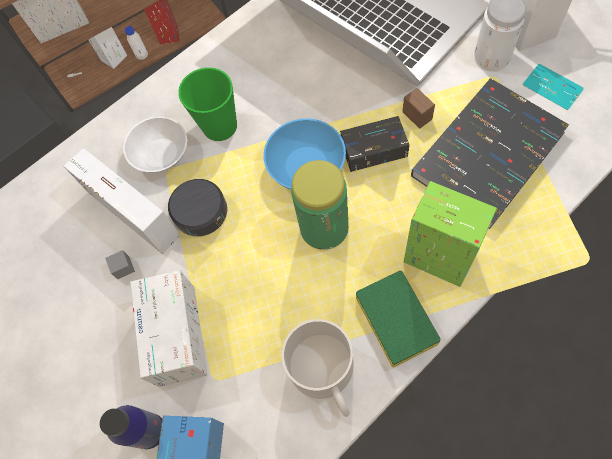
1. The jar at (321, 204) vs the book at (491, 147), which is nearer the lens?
jar
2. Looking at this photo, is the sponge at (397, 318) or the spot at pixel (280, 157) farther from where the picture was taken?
spot at pixel (280, 157)
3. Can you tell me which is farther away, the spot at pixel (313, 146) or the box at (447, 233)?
spot at pixel (313, 146)
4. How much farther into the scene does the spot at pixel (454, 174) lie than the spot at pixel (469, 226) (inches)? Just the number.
7.0
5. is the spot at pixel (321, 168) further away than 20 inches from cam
yep
